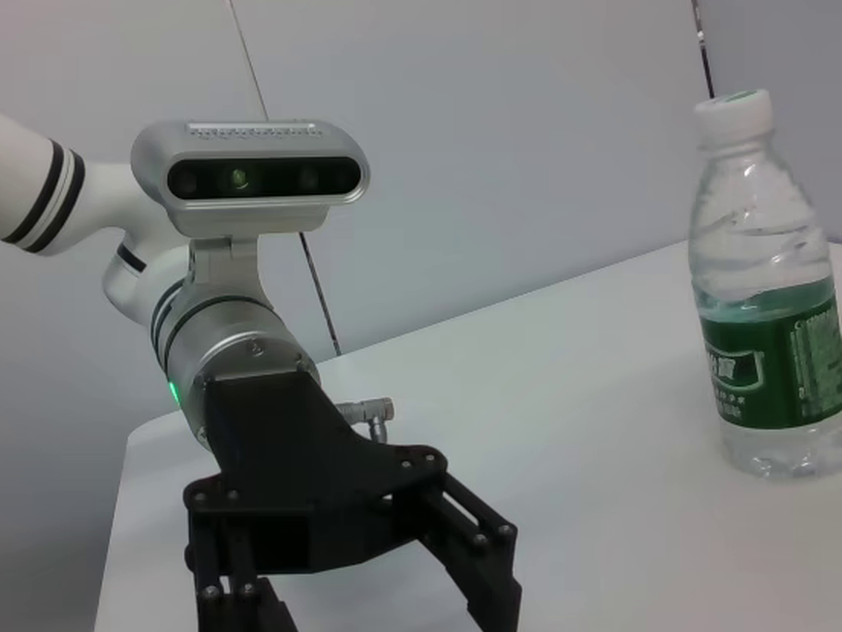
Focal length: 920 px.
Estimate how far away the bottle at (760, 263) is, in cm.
42.4
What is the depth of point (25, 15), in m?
0.739
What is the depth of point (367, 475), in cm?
31.3
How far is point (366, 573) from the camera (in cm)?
46.7
